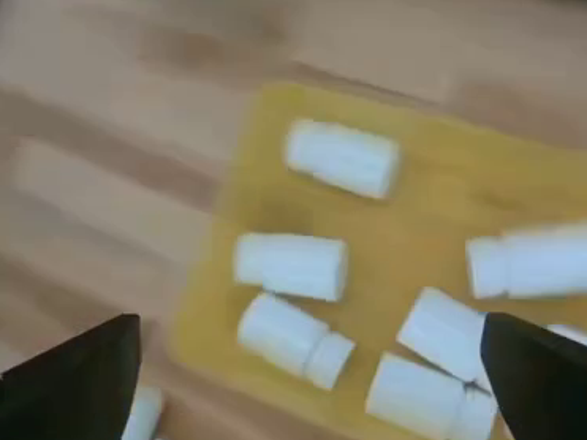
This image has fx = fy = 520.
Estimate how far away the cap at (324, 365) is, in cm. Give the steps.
Actual size: about 3.3 cm
Edge pixels: (316, 383), (340, 335)
Apparent size = sqrt((340 - 316)^2 + (383 - 335)^2) = 54 px
Depth = focal length * actual size / apparent size = 520 * 3.3 / 54 = 31.8 cm
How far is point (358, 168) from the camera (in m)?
0.32
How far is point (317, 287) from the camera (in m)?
0.32
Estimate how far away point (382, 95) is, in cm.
35.6
